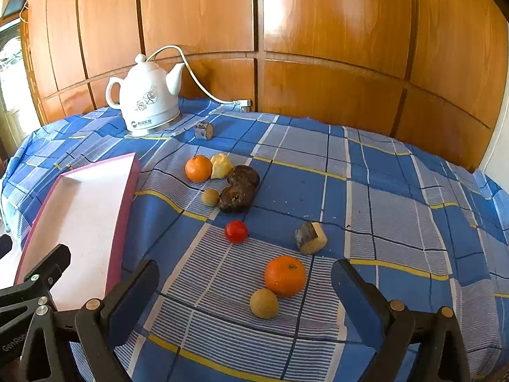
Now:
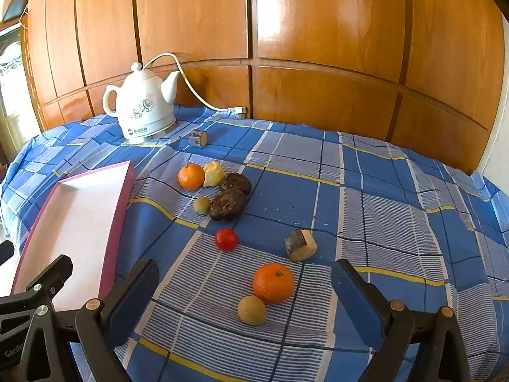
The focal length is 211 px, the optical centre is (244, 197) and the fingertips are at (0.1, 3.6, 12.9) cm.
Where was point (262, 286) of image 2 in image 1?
[274, 279]
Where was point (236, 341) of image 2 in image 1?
[248, 335]
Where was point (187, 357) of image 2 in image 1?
[197, 353]
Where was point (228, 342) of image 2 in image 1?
[240, 336]
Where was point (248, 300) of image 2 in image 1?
[260, 294]
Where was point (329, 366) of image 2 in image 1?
[341, 358]
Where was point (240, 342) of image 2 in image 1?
[253, 336]
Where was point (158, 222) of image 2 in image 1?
[166, 215]
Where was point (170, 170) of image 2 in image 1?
[176, 162]
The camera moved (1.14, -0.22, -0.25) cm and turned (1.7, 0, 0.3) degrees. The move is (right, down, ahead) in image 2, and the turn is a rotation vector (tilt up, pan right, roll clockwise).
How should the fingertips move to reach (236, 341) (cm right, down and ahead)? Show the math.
Match in image 1: (248, 335)
Lens distortion: too large to triangulate
Depth ≈ 15.2 cm
Right of the camera ≈ -0.8 cm
Down from the camera ≈ 12.5 cm
From the fingertips = (right, down, depth) - fingertips = (-0.8, 12.5, 15.2) - (0.1, 3.6, 12.9) = (-0.9, 8.9, 2.3) cm
Between the fingers? no
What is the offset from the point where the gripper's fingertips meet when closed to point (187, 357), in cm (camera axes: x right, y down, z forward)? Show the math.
Match in image 1: (197, 353)
Lens distortion: too large to triangulate
Depth ≈ 14.2 cm
Right of the camera ≈ -5.1 cm
Down from the camera ≈ 14.2 cm
From the fingertips = (right, down, depth) - fingertips = (-5.1, 14.2, 14.2) - (0.1, 3.6, 12.9) = (-5.2, 10.6, 1.3) cm
Between the fingers? no
